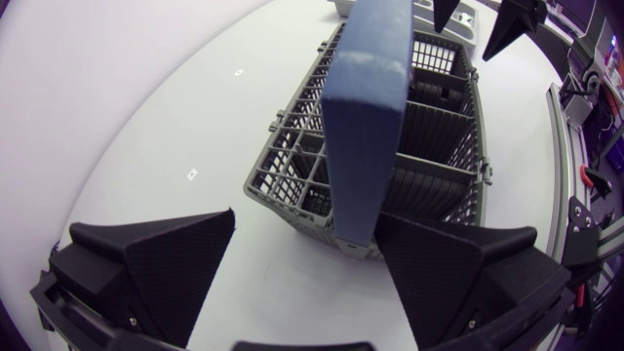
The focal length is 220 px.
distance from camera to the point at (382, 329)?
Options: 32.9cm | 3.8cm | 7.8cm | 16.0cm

16.0cm

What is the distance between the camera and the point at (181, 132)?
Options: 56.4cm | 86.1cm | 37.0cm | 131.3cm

37.0cm

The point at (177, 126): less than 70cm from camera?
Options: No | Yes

Yes

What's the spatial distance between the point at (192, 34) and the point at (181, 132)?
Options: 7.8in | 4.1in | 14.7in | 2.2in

14.7in

